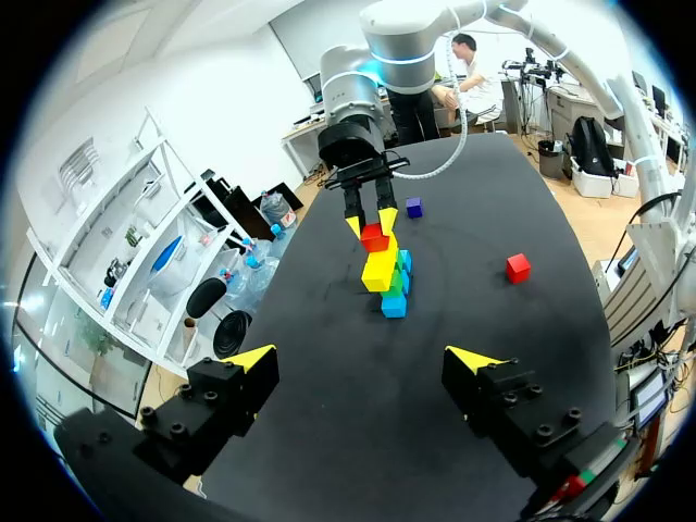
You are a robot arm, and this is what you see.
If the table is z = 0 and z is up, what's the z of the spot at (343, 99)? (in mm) 288
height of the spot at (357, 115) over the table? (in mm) 255
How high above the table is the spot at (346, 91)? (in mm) 298
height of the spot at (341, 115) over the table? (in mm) 265
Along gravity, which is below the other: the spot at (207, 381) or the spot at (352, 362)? spot at (352, 362)
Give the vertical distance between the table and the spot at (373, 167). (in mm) 184
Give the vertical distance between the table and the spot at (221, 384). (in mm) 262
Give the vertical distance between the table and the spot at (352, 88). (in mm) 299
